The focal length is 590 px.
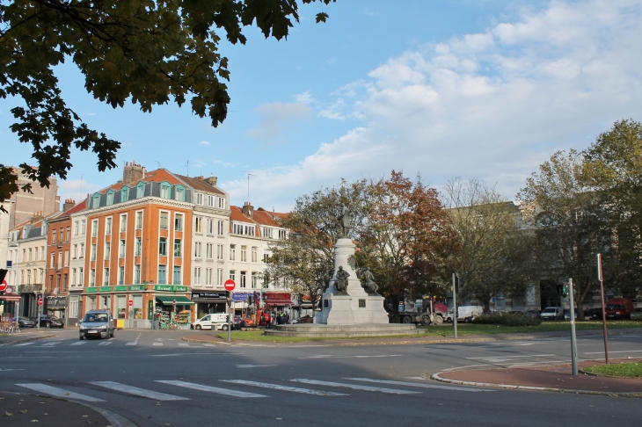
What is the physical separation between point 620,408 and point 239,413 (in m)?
5.90

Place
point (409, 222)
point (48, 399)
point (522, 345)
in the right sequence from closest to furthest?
point (48, 399), point (522, 345), point (409, 222)

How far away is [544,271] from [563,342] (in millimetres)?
28827

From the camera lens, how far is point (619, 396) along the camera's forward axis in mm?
10445

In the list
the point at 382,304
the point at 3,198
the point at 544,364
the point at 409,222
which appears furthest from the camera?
the point at 409,222

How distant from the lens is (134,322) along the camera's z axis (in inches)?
2245

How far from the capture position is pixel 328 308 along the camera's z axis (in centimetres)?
3331

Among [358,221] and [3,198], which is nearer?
[3,198]

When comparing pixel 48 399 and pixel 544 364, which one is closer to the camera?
pixel 48 399

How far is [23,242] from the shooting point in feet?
259

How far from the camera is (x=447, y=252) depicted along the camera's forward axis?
44.2 m

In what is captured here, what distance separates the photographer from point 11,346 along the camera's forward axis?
27.5 meters

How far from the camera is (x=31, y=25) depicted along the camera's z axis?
23.6 ft

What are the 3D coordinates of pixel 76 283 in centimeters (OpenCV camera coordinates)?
(-2835, 809, 6819)

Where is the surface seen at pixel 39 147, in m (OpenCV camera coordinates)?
(-4.26, -1.00, 8.90)

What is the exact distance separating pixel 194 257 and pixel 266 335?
3399 cm

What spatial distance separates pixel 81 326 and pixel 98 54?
93.9 ft

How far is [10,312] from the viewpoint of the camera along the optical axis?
77.1 metres

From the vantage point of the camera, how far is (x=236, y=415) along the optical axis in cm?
882

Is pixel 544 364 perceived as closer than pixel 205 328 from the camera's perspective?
Yes

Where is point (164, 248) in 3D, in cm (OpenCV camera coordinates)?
(-1633, 361, 6128)

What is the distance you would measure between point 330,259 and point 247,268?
1023 inches

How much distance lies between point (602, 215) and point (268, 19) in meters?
51.6
